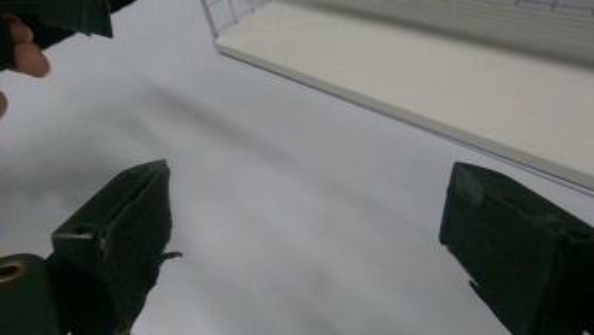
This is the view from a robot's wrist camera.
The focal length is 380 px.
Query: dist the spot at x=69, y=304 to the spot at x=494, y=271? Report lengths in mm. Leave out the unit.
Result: 83
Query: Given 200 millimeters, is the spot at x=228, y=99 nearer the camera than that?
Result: no
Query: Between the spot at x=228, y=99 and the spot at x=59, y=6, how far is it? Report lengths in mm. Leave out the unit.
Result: 155
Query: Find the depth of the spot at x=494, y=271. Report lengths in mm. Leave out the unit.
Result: 79
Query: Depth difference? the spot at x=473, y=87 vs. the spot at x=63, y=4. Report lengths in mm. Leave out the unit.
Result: 89
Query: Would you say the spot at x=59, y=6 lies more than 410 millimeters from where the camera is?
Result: no
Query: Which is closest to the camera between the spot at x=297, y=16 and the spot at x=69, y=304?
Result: spot at x=69, y=304
